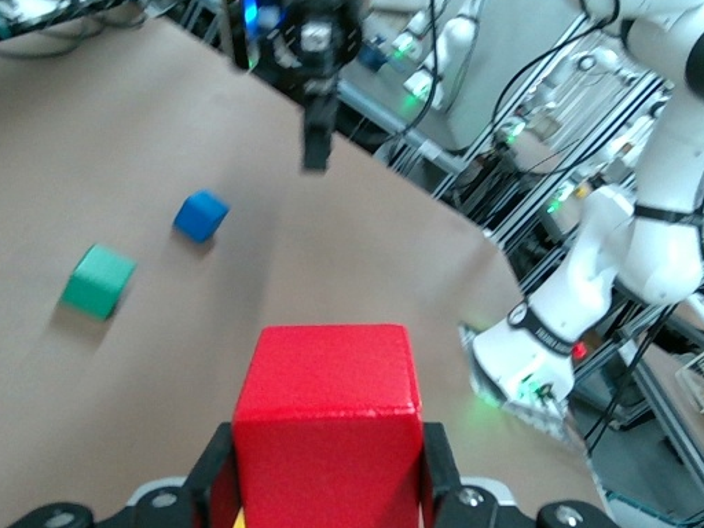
Operator: how much further is the blue cube at 201,215 than the red block at 327,454 from the cam
Robot: Around 624 mm deeper.
Operator: Find the depth of the surface at 554,323.
Robot: About 936 mm from the camera.
Operator: What's the depth of the surface at 685,399 in this frame?
Robot: 1715 mm or so.
